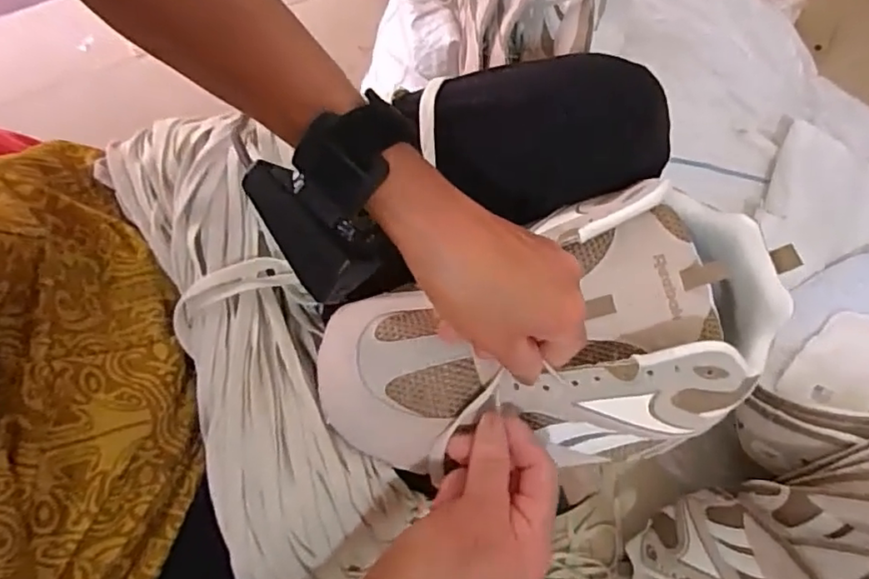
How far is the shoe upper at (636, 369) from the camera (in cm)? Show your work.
Opposite edges: (348, 444), (774, 259)
Actual size ≈ 26.4 cm
Size in pixels = sqrt((774 - 348)^2 + (444 - 259)^2) = 464 px
Focal length ≈ 590 px
Distance = focal length * actual size / size in pixels = 590 * 26.4 / 464 = 33.6 cm
